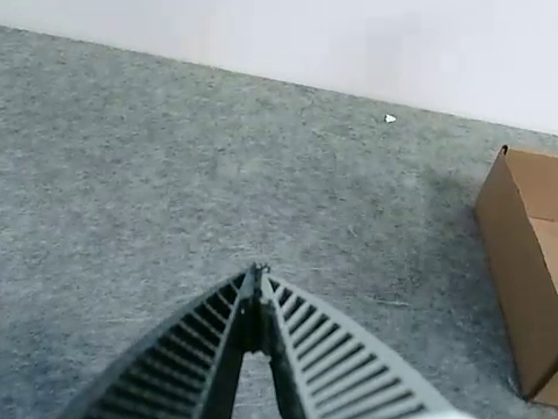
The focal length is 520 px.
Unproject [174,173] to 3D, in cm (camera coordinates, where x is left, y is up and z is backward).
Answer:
(6.7, 2.3, -33.7)

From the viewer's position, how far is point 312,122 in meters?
0.41

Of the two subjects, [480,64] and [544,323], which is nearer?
[544,323]

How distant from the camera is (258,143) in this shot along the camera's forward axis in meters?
0.38

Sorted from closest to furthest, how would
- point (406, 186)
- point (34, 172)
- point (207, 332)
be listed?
point (207, 332) → point (34, 172) → point (406, 186)

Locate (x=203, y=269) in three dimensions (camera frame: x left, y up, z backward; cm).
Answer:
(4.0, -3.2, -27.7)

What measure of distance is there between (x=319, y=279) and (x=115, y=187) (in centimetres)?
13.5

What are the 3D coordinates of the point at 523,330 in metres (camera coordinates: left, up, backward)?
(-0.119, -0.059, -0.254)

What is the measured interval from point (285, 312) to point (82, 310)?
163 mm

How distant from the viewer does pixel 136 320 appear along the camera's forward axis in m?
0.25

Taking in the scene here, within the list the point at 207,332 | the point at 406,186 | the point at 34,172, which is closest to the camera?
the point at 207,332

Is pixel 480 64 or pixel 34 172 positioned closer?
pixel 34 172

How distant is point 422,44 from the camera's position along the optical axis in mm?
429

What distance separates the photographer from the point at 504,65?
0.43m

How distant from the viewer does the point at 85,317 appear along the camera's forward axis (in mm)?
244

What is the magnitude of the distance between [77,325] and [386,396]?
0.19m

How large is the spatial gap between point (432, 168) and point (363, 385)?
31.9cm

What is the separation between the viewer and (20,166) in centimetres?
32.0

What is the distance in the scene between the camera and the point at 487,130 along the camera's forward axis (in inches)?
17.63

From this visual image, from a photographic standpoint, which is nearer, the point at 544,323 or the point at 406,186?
the point at 544,323

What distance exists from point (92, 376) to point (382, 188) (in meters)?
0.22

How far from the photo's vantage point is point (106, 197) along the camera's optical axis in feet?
1.01

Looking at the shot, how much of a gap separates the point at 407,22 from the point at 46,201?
30.2 centimetres
